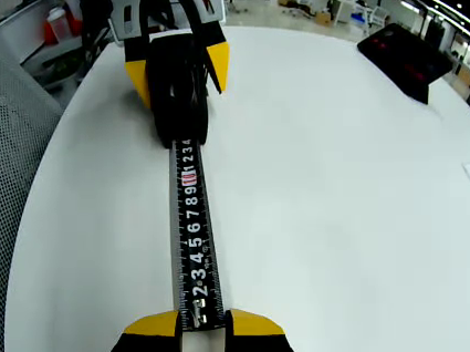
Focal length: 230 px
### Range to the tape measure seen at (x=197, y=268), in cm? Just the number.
13.1

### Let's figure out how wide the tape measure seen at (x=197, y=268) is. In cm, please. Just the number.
2.4

